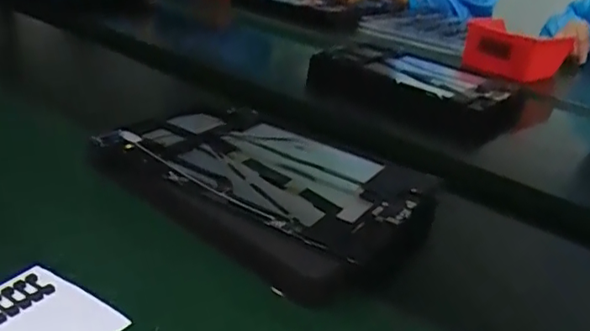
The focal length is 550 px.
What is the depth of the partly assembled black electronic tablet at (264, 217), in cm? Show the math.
Opposite edges: (91, 139), (408, 255)
Real span: about 25.3 cm
Span in pixels = sqrt((408 - 91)^2 + (255 - 139)^2) = 338 px
Distance from the camera = focal length * real span / span in pixels = 550 * 25.3 / 338 = 41.2 cm
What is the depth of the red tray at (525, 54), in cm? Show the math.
Opposite edges: (466, 26), (572, 50)
Real span: about 16.3 cm
Span in pixels = sqrt((572 - 466)^2 + (50 - 26)^2) = 109 px
Distance from the camera = focal length * real span / span in pixels = 550 * 16.3 / 109 = 82.2 cm
